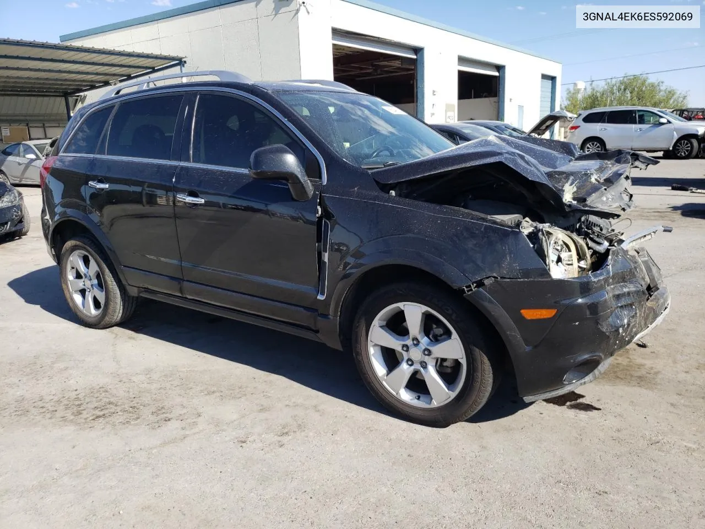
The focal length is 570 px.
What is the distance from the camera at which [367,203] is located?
321cm

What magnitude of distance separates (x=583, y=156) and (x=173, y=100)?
308 cm

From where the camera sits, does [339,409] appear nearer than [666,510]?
No

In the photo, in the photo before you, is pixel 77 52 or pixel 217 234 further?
pixel 77 52

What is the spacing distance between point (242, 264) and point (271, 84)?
129cm

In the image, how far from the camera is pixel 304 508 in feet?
8.46

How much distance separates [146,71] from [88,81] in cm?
368

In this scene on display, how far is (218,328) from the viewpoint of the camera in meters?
4.95

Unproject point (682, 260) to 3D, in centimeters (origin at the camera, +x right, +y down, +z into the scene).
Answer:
(378, -5, 655)

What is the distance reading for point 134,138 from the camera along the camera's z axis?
4461mm

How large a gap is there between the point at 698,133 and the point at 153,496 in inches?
902

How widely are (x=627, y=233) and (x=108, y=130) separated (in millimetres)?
6662

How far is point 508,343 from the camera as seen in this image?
2877mm

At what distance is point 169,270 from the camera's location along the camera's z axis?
4.23 m

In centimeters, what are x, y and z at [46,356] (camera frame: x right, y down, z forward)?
(-237, 71, 443)

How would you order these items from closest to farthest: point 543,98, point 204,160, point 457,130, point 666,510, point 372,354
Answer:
point 666,510 < point 372,354 < point 204,160 < point 457,130 < point 543,98

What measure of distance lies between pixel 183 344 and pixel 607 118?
68.4 ft

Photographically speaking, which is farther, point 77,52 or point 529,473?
point 77,52

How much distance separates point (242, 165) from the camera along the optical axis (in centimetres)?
375

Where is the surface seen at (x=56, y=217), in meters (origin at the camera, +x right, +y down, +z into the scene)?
(-2.57, -0.41, 4.98)

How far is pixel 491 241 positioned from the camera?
286 cm

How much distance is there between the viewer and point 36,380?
4016 millimetres

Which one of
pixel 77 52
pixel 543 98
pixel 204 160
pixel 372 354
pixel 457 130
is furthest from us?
pixel 543 98
